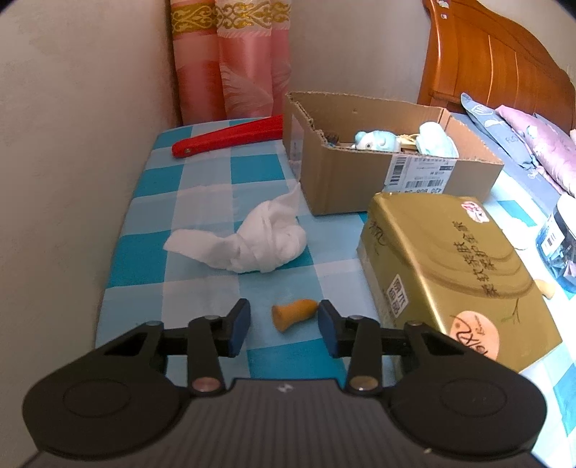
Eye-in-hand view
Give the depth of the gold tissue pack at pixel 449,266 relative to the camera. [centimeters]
11.7 cm.
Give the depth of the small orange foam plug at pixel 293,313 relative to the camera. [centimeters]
15.6 cm.
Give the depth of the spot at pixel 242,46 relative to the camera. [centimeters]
34.6 cm.
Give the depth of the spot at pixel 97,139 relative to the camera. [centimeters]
17.2 cm.
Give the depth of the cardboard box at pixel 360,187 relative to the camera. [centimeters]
20.9 cm.
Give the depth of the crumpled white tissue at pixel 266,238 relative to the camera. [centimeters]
17.3 cm.
